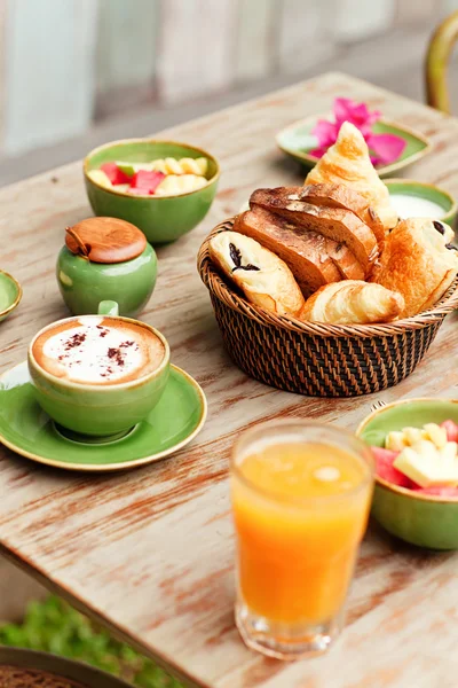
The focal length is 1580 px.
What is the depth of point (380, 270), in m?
1.15
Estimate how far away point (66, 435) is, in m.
1.08
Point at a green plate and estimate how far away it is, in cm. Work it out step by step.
Location: (307, 142)
Endpoints: (276, 139), (431, 147)
Span in the image = √((431 − 276)² + (147 − 139)²) = 155 px
Real span ≈ 14.8 cm
Distance from the camera = focal length × real span / span in the image = 1580 × 14.8 / 155 = 150.9 cm
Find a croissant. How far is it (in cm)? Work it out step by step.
Location: (354, 172)
Endpoints: (333, 145), (395, 224)
Span in the image = √((395 − 333)² + (224 − 145)²) = 100 px
Real span ≈ 7.6 cm
Distance from the camera = focal length × real span / span in the image = 1580 × 7.6 / 100 = 120.1 cm
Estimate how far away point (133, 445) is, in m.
1.07
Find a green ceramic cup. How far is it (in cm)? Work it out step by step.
Location: (99, 399)
Endpoints: (38, 401), (165, 384)
Span in the image = √((165 − 38)² + (401 − 384)²) = 128 px
Real span ≈ 8.5 cm
Distance from the camera = focal length × real span / span in the image = 1580 × 8.5 / 128 = 104.9 cm
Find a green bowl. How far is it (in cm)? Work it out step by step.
Location: (151, 208)
Endpoints: (83, 166), (208, 209)
Span in the image = √((208 − 83)² + (209 − 166)²) = 132 px
Real span ≈ 11.0 cm
Distance from the camera = focal length × real span / span in the image = 1580 × 11.0 / 132 = 131.7 cm
